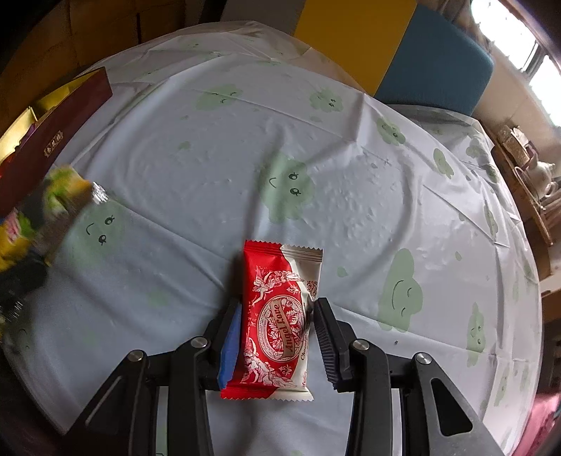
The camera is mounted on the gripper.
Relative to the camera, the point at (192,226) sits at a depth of 13.7 centimetres.
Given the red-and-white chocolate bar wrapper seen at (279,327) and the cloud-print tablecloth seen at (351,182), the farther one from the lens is the cloud-print tablecloth.
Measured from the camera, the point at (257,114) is 20.7 centimetres away.
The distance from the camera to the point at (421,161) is 23.5 centimetres.
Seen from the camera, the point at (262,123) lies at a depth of 20.1 centimetres.
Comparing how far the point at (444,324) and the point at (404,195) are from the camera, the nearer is the point at (444,324).
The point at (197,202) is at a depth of 14.6 centimetres.
